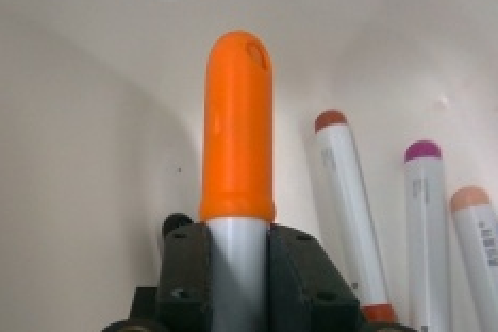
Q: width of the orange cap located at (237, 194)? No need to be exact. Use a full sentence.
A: The real width of the orange cap located at (237, 194) is roughly 16 millimeters.
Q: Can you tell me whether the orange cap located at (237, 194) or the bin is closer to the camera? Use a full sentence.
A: For the orange cap located at (237, 194) versus the bin, closer to the camera is the orange cap.
